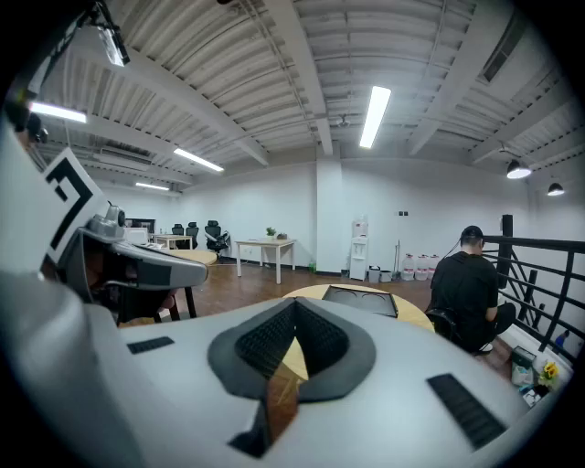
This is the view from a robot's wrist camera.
At what distance from the camera does pixel (x=357, y=230) appear? (Unit: m) A rough figure will do. Just the number.
2.6
How much farther from the camera is pixel (x=207, y=231) than pixel (x=374, y=196)? (Unit: m) A rough figure will do. Just the number.
1.1
What is the true 3D distance from pixel (x=332, y=223) to pixel (x=207, y=231)? (Unit: m) A rough figure will do. Just the number.
3.6
From where this photo was taken, how far away is pixel (x=327, y=119)? (Unit: m) A rough figure will do. Just the number.
1.7
Find the depth of pixel (x=265, y=267). (Unit: m) A rough figure will do. Just the number.
3.4
